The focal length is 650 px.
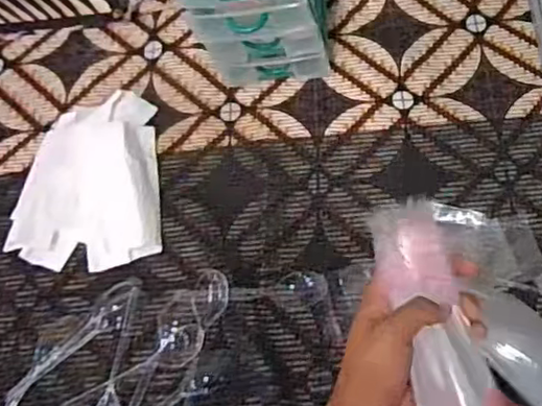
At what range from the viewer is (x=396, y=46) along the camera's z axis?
30.93 inches

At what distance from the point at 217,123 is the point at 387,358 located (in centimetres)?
41.6

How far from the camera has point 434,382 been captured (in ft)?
1.601

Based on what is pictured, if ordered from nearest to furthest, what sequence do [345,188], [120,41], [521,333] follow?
1. [521,333]
2. [345,188]
3. [120,41]

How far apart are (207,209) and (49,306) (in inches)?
7.24

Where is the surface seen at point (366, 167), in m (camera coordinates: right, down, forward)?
(0.110, -0.041, 0.737)

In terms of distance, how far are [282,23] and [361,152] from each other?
171 millimetres

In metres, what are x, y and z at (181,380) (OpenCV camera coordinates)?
(-0.080, 0.169, 0.687)

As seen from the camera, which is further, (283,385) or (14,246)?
(14,246)

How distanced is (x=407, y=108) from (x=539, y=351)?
0.306 m

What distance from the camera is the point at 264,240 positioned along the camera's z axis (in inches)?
28.65

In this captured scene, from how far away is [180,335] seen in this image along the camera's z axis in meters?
0.701

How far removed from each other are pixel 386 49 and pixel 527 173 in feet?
0.769

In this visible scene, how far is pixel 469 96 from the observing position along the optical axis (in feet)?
2.421

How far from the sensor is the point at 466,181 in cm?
70.1

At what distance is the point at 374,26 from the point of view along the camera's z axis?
803 millimetres

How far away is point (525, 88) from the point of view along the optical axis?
72.5cm

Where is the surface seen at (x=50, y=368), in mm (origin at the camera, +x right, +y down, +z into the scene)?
(-207, 158, 721)

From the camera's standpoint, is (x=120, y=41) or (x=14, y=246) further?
(x=120, y=41)

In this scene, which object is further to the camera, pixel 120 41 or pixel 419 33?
pixel 120 41

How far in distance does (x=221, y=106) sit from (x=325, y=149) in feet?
0.467

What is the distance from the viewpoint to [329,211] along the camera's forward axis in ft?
2.378

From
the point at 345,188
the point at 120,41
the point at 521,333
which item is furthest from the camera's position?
the point at 120,41
